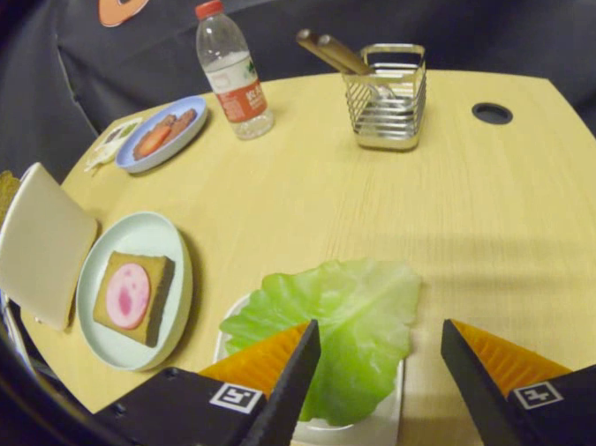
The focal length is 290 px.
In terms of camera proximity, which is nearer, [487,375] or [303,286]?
[487,375]

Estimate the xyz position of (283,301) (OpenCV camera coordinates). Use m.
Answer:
(-0.013, 0.064, 0.198)

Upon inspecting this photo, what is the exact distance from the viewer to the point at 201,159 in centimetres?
39.8

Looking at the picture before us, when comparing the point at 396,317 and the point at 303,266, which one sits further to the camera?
the point at 303,266

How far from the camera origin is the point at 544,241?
0.17 meters

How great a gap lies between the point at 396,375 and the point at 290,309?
87 mm

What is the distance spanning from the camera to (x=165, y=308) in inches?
9.29

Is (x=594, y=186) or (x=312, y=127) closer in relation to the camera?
(x=594, y=186)

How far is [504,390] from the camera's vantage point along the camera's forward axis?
0.191ft

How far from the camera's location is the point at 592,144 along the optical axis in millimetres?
191

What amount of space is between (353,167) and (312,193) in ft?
0.18

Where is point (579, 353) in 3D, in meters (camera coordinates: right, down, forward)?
(0.181, 0.118, 0.101)

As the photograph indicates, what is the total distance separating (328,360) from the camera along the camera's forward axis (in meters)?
0.16

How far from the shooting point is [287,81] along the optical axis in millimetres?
493

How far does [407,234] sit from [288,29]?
22.85 inches

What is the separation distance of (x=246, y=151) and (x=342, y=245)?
0.22 metres

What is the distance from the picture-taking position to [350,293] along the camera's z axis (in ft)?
0.62

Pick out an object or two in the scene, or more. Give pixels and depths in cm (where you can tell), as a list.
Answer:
- leafy greens (339,320): 17.9 cm
- plate (151,236): 30.3 cm
- white tray (358,432)
- toaster (41,243)
